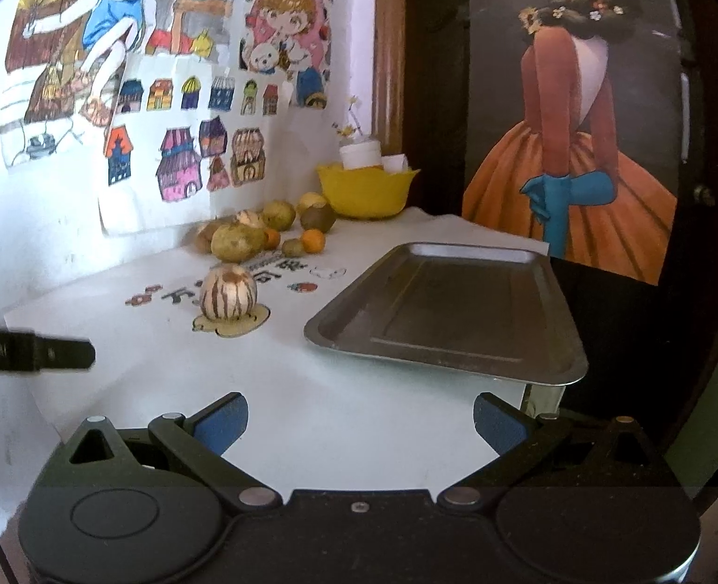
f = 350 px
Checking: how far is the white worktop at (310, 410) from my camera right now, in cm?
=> 19.2 cm.
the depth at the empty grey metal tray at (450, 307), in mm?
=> 317 mm.
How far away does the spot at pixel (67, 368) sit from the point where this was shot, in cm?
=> 14.3 cm.
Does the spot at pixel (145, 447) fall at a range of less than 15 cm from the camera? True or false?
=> True.
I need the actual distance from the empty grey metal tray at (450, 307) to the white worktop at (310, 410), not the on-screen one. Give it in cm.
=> 17.7 cm.
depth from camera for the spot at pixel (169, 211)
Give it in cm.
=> 45.1 cm.
